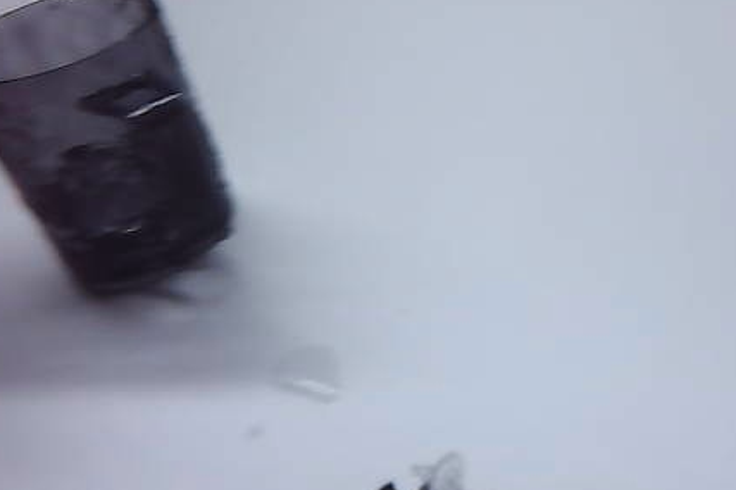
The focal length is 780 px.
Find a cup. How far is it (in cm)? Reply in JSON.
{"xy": [93, 131], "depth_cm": 27.6}
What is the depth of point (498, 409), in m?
0.246
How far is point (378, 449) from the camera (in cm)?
24.1
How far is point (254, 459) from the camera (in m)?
0.244
